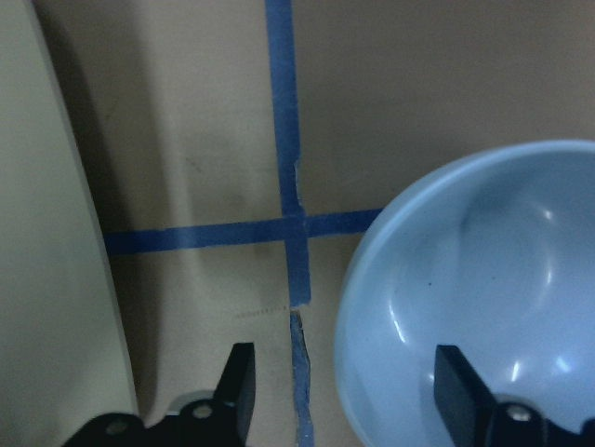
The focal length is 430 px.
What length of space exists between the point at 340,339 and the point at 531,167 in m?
0.089

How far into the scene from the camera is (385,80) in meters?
0.175

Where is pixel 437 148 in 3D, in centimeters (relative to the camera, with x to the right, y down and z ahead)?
(5.9, -3.3, 18.4)

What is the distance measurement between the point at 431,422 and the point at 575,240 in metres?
0.094

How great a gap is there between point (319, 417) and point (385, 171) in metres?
0.132

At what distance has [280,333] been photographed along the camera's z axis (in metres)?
0.208

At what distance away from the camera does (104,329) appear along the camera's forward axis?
0.172 metres

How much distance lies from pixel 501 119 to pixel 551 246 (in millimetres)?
57

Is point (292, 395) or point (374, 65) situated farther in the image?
point (292, 395)

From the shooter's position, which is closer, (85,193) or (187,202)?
(85,193)

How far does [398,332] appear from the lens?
0.617 feet

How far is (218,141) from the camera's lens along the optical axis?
17.9 centimetres

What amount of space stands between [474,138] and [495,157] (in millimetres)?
58

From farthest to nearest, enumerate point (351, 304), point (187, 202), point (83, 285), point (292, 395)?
point (292, 395)
point (187, 202)
point (83, 285)
point (351, 304)

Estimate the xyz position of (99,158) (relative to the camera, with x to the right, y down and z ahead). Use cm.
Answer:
(-8.3, -2.8, 17.9)

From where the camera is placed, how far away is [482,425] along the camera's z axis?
0.372ft

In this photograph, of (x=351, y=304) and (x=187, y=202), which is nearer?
(x=351, y=304)

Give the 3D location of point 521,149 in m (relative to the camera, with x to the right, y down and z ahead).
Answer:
(0.067, -0.023, 0.131)

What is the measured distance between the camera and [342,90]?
175mm

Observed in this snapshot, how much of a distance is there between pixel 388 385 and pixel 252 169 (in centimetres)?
10.5

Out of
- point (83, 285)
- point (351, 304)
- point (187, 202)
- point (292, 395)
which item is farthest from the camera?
point (292, 395)

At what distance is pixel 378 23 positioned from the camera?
0.553ft

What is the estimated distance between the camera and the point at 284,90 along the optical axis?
0.572ft
